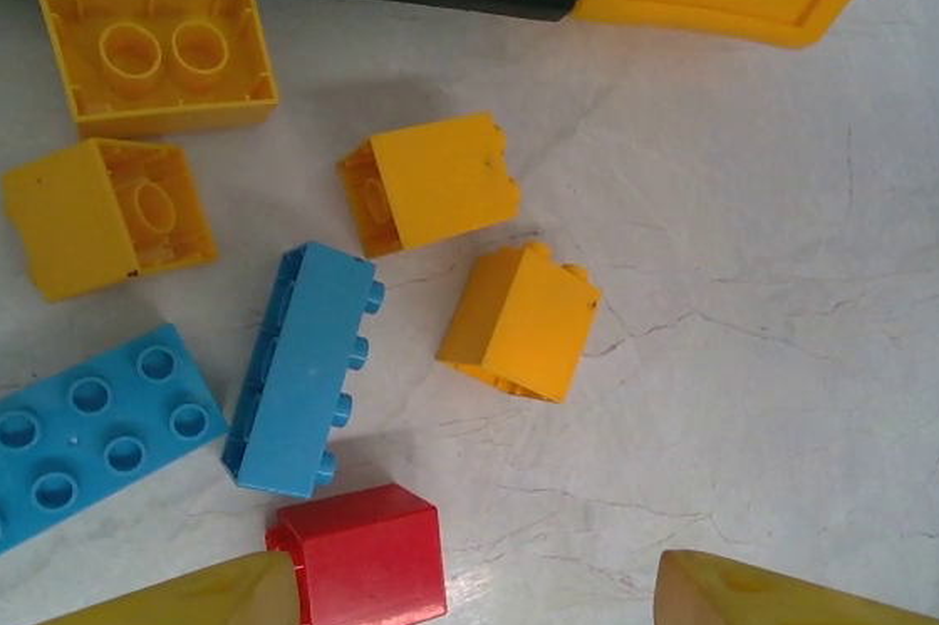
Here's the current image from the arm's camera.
If you cut the photo in half but wanted to keep the blue brick at [37, 454], which half would you throw away, right or left? -> right
For someone opposite the camera, to bring the yellow brick at [525, 310] closer to the red lego at [366, 547], should I say move it to your right or left? -> right
Reading the objects left to right like words in a sentence, does the blue brick at [37, 454] come before or after the yellow brick at [525, 310]? -> before
In a NumPy image array indexed as img[row, col] with row 0 at the top, is the row index of the blue brick at [37, 454] smaller than that of the yellow brick at [525, 310]? -> no
Suppose the gripper picks items starting from the bottom of the frame and working up. Which of the blue brick at [37, 454] or the yellow brick at [525, 310] does it pick second? -> the yellow brick
